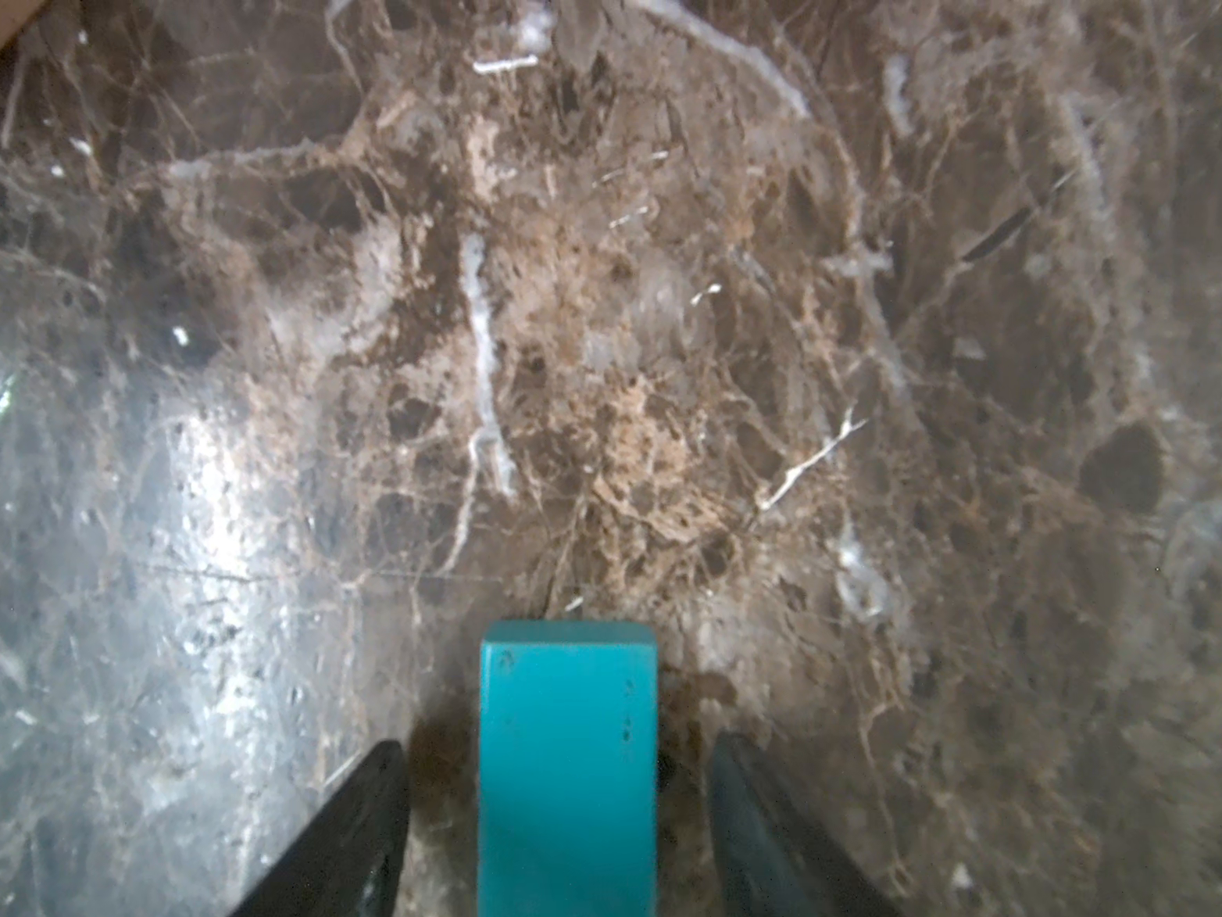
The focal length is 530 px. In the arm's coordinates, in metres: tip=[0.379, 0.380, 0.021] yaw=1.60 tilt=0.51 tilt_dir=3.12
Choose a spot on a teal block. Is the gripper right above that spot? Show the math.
Teal block: pixel (566, 779)
Going straight down, the gripper lands at: (565, 765)
Gap right in the image ≈ 0.000 m
Gap up in the image ≈ 0.001 m
Image right, in the arm's axes = (cos(yaw), sin(yaw)) = (cos(1.60), sin(1.60)) = (-0.029, 1.000)
Image up, in the arm's axes = (-sin(yaw), cos(yaw)) = (-1.000, -0.029)
Move = gap right · image right + gap up · image up = 0.000 · (-0.029, 1.000) + 0.001 · (-1.000, -0.029) = (-0.001, 0.000) m
Target = tip + move = (0.379, 0.380) + (-0.001, 0.000) = (0.378, 0.380) m
Distance to move = √((-0.001)² + 0.000²) = 0.001 m
Lined up (within 0.02 m)? 0.001 < 0.02, so yes
